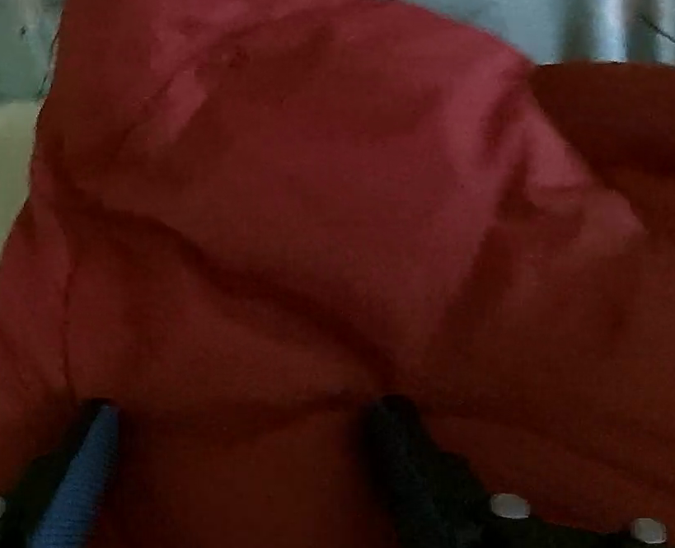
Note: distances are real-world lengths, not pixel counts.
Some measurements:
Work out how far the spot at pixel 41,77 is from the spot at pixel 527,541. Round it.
29cm
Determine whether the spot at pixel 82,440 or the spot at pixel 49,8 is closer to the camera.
the spot at pixel 82,440
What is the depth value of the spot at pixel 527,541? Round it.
7cm
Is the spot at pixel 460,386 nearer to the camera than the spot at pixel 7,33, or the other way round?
the spot at pixel 460,386
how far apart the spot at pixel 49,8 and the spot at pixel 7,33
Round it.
3cm
